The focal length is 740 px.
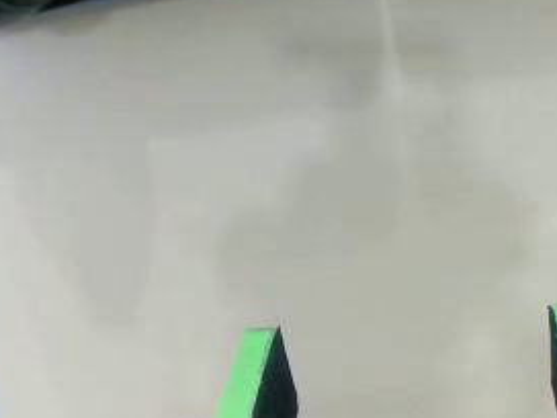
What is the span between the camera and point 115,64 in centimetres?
38.3

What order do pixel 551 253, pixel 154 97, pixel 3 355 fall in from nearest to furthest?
pixel 551 253 → pixel 154 97 → pixel 3 355

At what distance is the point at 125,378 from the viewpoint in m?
0.404

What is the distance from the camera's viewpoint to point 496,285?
1.196 feet

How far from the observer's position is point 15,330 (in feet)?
1.353

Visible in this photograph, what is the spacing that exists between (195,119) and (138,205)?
0.181ft

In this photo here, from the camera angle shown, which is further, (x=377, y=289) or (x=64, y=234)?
(x=64, y=234)

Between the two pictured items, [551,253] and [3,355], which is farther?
[3,355]

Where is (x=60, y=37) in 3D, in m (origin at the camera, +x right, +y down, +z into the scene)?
(-0.120, -0.089, 0.386)

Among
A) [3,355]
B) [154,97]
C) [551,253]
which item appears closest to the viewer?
[551,253]

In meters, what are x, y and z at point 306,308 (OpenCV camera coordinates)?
(0.013, 0.051, 0.382)

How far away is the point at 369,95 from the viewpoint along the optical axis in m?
0.363

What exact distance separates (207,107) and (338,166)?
2.89 inches

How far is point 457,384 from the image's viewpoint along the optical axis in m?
0.374

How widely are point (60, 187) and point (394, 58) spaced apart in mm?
191

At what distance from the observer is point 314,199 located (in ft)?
1.227

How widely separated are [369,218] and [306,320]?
63 mm

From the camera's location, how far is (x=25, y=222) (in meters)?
0.402

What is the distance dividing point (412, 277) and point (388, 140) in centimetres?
7.0

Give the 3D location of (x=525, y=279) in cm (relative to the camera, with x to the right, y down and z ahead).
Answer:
(12.4, 3.7, 36.2)

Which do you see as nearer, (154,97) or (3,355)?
(154,97)

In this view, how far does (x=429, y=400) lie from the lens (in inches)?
14.87

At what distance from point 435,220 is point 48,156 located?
0.687ft
